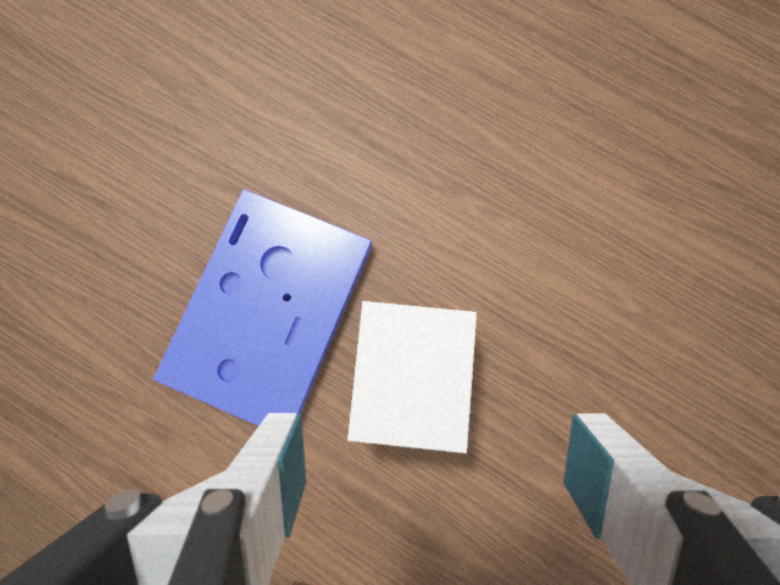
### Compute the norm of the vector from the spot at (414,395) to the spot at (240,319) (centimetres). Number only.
13

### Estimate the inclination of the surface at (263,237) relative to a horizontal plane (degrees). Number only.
0

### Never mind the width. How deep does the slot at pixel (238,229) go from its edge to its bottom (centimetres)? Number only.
1

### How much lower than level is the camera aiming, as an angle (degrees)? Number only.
83

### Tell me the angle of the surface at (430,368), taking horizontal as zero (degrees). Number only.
0

